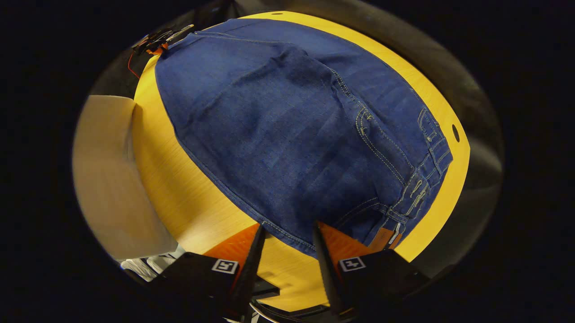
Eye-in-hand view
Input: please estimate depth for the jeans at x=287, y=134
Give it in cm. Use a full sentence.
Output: Looking through the camera, the jeans at x=287, y=134 is about 14.4 centimetres away.
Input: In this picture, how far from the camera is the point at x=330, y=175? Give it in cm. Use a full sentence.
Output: Seen from the camera, the point at x=330, y=175 lies at a depth of 14.3 centimetres.
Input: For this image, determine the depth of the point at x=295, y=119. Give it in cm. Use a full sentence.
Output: Measured from the camera, the point at x=295, y=119 is 14.4 centimetres away.
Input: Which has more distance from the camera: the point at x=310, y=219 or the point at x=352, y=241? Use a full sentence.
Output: For the point at x=352, y=241 versus the point at x=310, y=219, the deeper object is the point at x=310, y=219.
